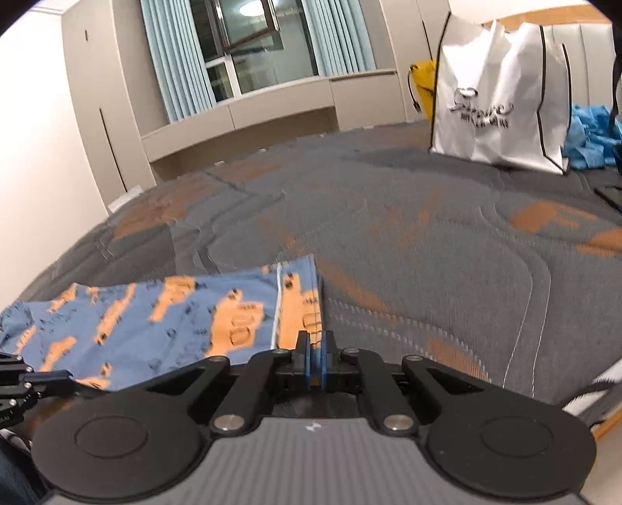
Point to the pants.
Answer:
(155, 322)

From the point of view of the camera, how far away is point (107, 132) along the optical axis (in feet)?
5.240

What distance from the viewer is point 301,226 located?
0.403 metres

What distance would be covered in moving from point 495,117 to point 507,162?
9.4 centimetres

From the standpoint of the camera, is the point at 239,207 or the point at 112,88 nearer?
the point at 239,207

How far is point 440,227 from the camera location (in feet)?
1.034

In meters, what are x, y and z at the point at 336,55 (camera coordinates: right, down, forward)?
(0.184, -1.663, 1.812)

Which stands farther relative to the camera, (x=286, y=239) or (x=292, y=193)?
(x=292, y=193)

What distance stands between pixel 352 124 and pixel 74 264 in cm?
173.9

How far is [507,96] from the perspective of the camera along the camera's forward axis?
0.383 m

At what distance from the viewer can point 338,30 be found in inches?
66.76

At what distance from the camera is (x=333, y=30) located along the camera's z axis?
1.698 metres

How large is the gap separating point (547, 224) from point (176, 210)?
802 mm

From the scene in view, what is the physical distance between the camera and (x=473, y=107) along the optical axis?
442 mm

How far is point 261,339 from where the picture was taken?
207 mm

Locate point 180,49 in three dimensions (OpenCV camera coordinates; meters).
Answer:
(-1.094, -1.800, 1.683)

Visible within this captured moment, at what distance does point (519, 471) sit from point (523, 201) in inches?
16.44

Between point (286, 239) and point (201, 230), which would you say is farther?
point (201, 230)
